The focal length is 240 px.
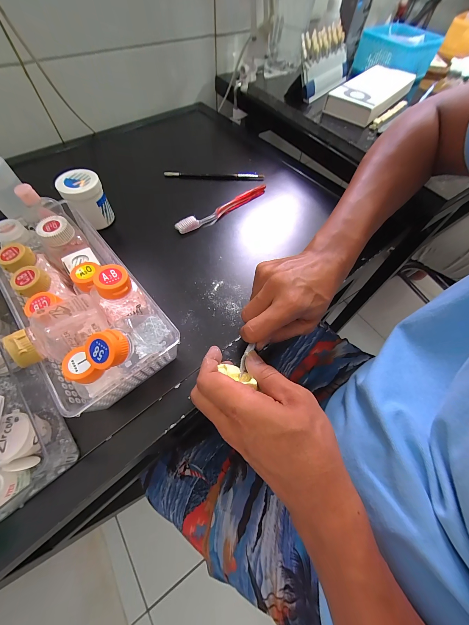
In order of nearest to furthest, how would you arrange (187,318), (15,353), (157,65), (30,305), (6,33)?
(15,353)
(30,305)
(187,318)
(6,33)
(157,65)

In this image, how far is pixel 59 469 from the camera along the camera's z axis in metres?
0.22

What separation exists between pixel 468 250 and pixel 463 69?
41.8 centimetres

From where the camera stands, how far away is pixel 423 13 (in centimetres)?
64.3

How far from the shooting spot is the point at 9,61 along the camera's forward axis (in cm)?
37.9

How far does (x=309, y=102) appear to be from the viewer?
0.47 meters

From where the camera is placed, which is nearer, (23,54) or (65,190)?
(65,190)

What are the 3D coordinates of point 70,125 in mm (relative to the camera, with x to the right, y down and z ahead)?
(-329, -376, 475)

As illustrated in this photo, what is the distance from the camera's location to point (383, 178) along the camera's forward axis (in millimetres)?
285

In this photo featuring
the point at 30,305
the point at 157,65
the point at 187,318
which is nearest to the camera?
the point at 30,305

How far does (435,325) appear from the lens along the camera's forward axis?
0.823ft

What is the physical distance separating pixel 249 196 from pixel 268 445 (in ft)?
1.29

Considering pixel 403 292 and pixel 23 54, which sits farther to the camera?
pixel 403 292

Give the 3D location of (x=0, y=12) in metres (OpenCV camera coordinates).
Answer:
(-0.320, -0.412, 0.323)

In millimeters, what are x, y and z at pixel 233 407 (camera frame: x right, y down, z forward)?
(-1, 76, 189)

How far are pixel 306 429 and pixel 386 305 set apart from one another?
1370 mm

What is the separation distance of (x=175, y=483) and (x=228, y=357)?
24.3 cm

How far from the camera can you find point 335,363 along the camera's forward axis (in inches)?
15.74

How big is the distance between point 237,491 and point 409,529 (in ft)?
0.69

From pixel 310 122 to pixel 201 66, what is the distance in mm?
339

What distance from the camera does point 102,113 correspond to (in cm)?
61.2

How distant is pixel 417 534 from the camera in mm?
180

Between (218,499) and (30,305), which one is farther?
(218,499)
